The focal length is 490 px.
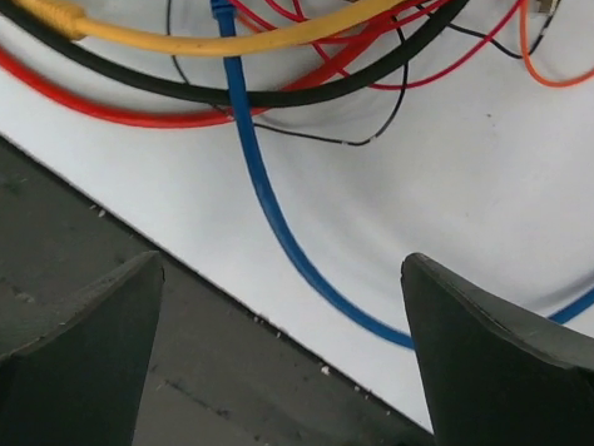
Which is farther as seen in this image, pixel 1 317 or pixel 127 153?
pixel 1 317

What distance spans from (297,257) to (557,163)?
11.2 centimetres

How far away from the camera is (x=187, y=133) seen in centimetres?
19.8

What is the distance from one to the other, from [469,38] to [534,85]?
3.2cm

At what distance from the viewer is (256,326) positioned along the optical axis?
0.786ft

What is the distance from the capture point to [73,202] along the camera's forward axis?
0.697 feet

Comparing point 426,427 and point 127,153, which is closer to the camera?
point 127,153

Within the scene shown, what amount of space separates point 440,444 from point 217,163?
0.439 ft

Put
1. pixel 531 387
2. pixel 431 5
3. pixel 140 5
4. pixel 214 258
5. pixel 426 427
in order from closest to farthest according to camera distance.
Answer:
pixel 531 387, pixel 431 5, pixel 140 5, pixel 214 258, pixel 426 427

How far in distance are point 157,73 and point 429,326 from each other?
0.136 metres

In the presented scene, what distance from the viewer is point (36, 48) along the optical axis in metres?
0.184

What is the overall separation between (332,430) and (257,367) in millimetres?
58

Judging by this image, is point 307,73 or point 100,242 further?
point 100,242

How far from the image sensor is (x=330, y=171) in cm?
20.3

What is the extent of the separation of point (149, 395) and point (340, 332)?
0.351 ft

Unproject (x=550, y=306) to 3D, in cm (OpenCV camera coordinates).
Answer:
(11.8, 3.9, 23.1)

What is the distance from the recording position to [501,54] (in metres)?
0.180

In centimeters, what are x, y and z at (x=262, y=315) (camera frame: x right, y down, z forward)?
(-1.7, 4.4, 23.8)

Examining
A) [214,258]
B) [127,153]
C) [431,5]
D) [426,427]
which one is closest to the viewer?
[431,5]

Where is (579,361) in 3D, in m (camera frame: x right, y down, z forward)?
(0.039, 0.019, 0.068)

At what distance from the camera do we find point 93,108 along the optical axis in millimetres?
191

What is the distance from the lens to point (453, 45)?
0.179 metres

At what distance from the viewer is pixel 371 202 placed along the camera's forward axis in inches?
8.25
